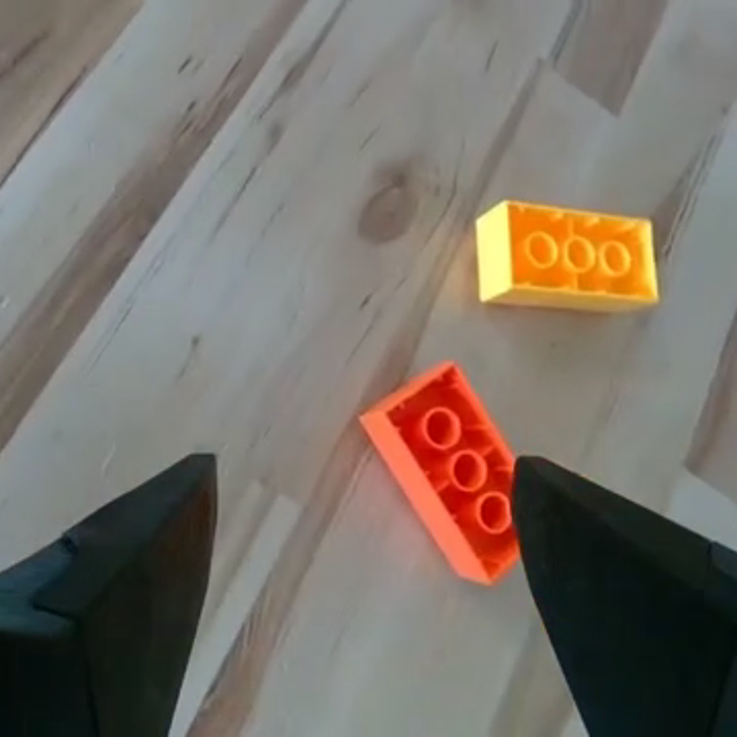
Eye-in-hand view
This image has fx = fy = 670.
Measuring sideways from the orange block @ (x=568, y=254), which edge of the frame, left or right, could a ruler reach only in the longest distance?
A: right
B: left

B

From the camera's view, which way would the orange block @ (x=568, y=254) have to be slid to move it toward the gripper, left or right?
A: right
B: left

B

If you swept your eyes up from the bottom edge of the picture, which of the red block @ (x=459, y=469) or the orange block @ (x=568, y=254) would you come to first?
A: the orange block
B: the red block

B

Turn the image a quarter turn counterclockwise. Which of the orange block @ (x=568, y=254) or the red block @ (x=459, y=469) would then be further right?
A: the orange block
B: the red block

B

